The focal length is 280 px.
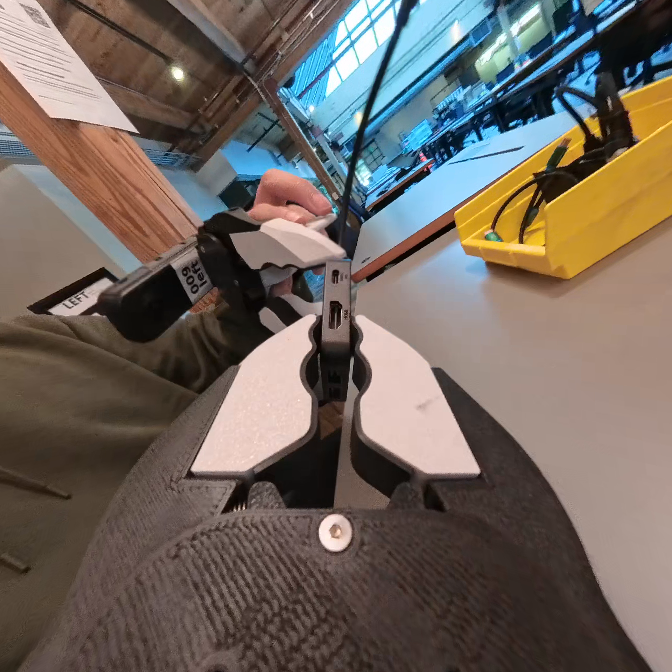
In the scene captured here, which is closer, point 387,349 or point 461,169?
point 387,349

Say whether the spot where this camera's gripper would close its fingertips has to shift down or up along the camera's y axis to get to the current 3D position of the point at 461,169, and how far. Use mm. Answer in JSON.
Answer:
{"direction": "up", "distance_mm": 672}

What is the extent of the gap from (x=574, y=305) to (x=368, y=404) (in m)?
0.341

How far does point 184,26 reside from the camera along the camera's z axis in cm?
318.3

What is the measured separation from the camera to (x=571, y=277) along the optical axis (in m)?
0.340

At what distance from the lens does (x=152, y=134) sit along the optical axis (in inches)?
161.20

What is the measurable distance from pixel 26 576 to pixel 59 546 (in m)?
0.022

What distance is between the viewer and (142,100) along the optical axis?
11.569ft

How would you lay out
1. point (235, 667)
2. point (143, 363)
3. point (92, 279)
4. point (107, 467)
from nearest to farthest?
point (235, 667), point (107, 467), point (143, 363), point (92, 279)

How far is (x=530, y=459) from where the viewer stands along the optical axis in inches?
2.63

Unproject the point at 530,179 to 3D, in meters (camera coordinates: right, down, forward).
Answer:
(0.327, -0.263, 0.473)

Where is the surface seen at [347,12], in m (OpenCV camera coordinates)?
(0.160, -4.547, 3.957)

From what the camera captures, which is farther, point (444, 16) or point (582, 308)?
point (444, 16)

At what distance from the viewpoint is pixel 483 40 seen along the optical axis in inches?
195.99

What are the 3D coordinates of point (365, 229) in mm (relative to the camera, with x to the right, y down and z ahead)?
(163, -586, 1549)

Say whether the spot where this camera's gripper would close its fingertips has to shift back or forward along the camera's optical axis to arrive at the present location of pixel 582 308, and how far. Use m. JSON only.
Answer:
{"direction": "forward", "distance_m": 0.152}

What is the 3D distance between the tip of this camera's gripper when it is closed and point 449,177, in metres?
1.338

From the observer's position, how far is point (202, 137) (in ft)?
15.680

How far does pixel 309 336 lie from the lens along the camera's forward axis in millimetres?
110

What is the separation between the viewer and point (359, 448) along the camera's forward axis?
7.3 cm

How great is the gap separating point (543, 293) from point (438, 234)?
526mm

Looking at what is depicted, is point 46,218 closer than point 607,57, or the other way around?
point 607,57

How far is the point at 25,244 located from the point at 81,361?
11.417 feet

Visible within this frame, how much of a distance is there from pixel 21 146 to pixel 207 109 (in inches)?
118.28

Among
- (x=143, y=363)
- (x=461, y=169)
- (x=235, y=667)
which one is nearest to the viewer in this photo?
(x=235, y=667)

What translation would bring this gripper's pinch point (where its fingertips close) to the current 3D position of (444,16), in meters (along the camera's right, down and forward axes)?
(1.868, -5.487, 4.701)

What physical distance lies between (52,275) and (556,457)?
12.465 feet
